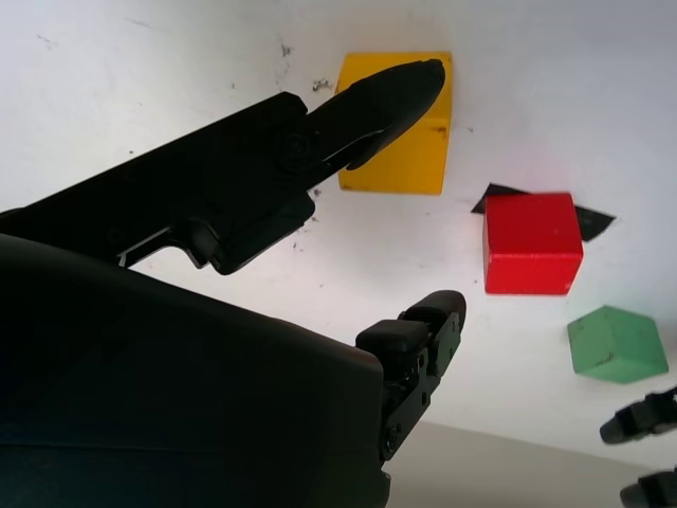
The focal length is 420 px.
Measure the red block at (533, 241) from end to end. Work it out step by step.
Actual size ≈ 6.1 cm
Opposite edges: (533, 195), (533, 294)
Apparent size = 294 − 195 = 99 px
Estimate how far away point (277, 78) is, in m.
0.220
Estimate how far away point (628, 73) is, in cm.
18.8
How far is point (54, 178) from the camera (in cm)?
32.8
